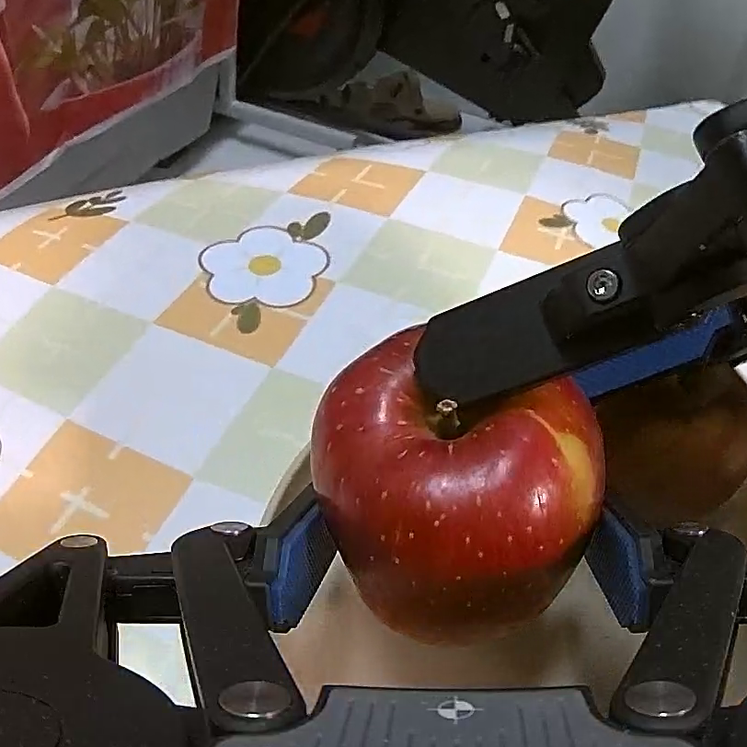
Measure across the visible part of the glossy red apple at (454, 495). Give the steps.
True size ≈ 5.1 cm
Edge pixels: (311, 445), (583, 540)
Apparent size = √((583 - 311)² + (540 - 445)²) = 288 px
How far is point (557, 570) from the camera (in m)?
0.11
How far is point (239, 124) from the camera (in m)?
1.23
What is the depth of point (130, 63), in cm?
90.7
